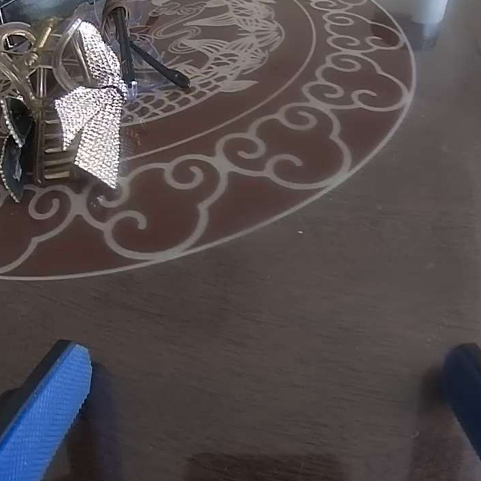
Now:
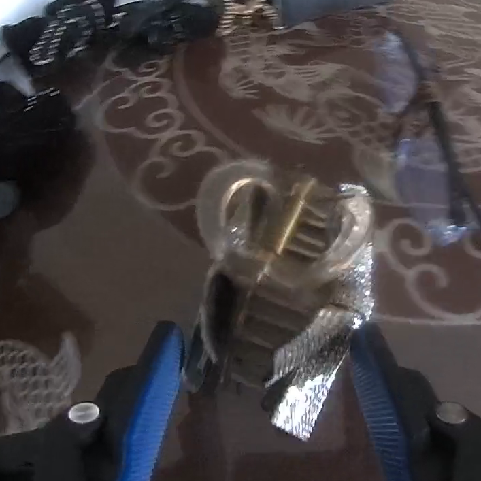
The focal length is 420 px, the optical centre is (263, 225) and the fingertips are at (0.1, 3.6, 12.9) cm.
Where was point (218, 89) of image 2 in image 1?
out of view
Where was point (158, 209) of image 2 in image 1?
out of view
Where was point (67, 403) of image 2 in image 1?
out of view
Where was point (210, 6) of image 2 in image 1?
out of view
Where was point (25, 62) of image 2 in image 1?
out of view
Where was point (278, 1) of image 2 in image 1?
[4, 21]
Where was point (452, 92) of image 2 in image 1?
[165, 48]
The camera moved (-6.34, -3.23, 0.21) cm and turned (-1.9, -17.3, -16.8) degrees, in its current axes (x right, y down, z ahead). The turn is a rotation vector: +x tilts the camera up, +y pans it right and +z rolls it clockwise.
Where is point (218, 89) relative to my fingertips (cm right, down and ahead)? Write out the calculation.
Match in image 1: out of view, so can't triangulate
Estimated depth ≈ 22.1 cm
Right of the camera ≈ -2.5 cm
Down from the camera ≈ -7.4 cm
From the fingertips = (right, down, depth) − fingertips = (-2.5, -7.4, 22.1) − (0.1, 3.6, 12.9) = (-2.6, -11.0, 9.2) cm
Between the fingers? no
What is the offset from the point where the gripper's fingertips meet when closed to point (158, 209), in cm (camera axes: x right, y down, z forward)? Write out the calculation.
Match in image 1: out of view, so can't triangulate
Estimated depth ≈ 17.7 cm
Right of the camera = (x − centre x) × depth / focal length = (158 − 263) × 17.7 / 420 = -4.4 cm
Down from the camera = (y − centre y) × depth / focal length = (209 − 225) × 17.7 / 420 = -0.7 cm
From the fingertips = (right, down, depth) − fingertips = (-4.4, -0.7, 17.7) − (0.1, 3.6, 12.9) = (-4.5, -4.3, 4.8) cm
Between the fingers? no
